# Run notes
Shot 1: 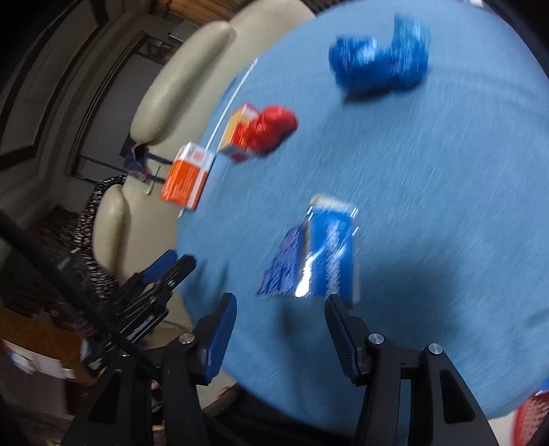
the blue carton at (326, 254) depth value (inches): 5.2
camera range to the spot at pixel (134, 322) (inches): 5.5
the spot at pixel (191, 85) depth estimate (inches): 19.4
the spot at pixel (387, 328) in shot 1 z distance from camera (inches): 4.4
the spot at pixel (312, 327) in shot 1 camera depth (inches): 5.9
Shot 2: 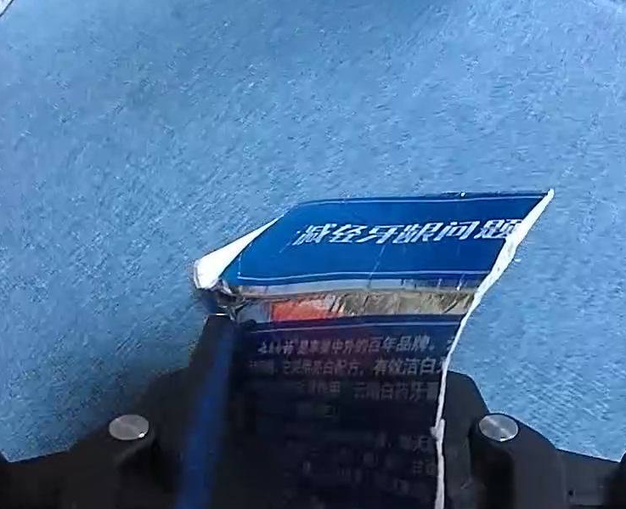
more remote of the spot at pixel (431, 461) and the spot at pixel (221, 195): spot at pixel (221, 195)
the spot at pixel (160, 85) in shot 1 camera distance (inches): 16.9
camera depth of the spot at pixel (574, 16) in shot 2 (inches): 7.0
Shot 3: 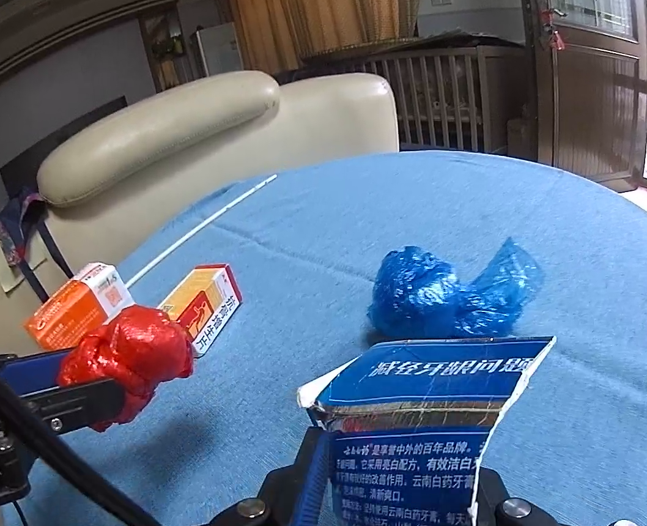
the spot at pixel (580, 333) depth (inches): 9.4
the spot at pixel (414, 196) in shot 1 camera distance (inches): 4.8
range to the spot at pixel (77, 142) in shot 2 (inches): 7.0
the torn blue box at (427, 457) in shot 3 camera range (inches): 3.0
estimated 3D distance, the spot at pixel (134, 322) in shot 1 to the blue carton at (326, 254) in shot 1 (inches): 6.6
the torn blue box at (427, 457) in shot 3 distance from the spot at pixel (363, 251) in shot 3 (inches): 13.6
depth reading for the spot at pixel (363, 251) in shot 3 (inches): 16.4
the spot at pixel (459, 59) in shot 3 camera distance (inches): 67.4
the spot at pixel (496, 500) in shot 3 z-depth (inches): 2.7
